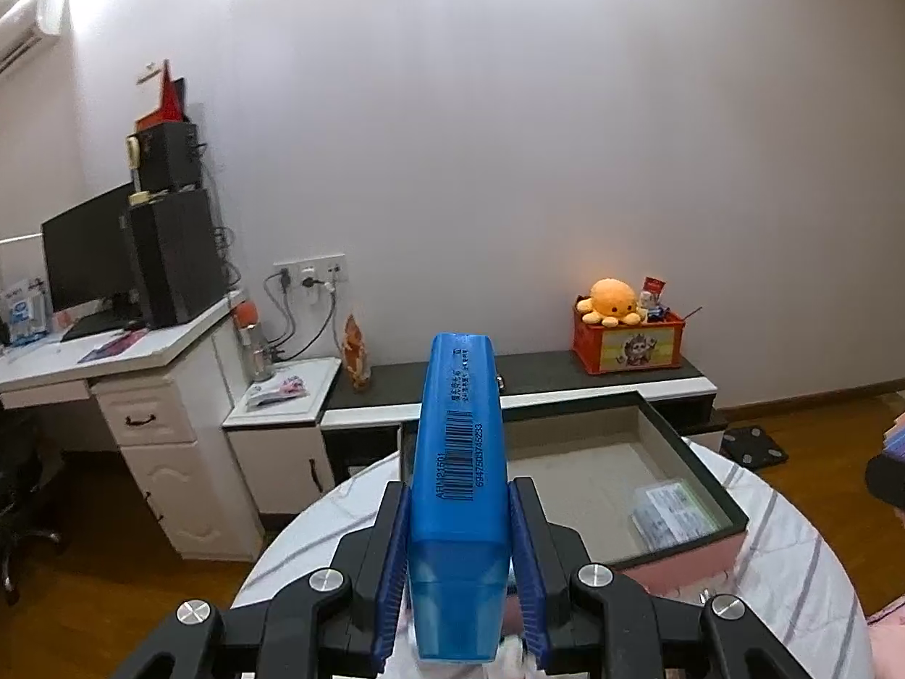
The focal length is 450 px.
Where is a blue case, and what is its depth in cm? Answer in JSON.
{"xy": [458, 543], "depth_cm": 9.6}
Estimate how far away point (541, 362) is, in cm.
141.0
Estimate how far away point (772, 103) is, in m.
1.097
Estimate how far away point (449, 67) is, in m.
1.092
